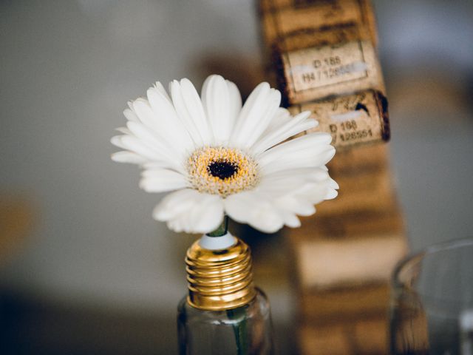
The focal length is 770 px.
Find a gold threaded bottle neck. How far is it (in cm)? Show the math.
Position in the image: (219, 276)
Opposite edges: (187, 280), (252, 274)
Size in pixels = √((252 - 187)² + (280 - 274)²) = 65 px
Actual size ≈ 2.6 cm
Depth = focal length · actual size / size in pixels = 770 · 2.6 / 65 = 30.8 cm
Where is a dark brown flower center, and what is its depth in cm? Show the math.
Position in the image: (222, 169)
Opposite edges: (207, 168), (237, 169)
Size in pixels = √((237 - 207)² + (169 - 168)²) = 30 px
Actual size ≈ 1.2 cm
Depth = focal length · actual size / size in pixels = 770 · 1.2 / 30 = 30.8 cm
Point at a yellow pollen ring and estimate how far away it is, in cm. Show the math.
Position in the image: (216, 182)
Opposite edges: (188, 167), (258, 174)
Size in pixels = √((258 - 188)² + (174 - 167)²) = 70 px
Actual size ≈ 2.8 cm
Depth = focal length · actual size / size in pixels = 770 · 2.8 / 70 = 30.8 cm
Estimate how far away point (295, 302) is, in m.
0.43
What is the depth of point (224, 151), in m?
0.32
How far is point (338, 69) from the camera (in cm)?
37.4
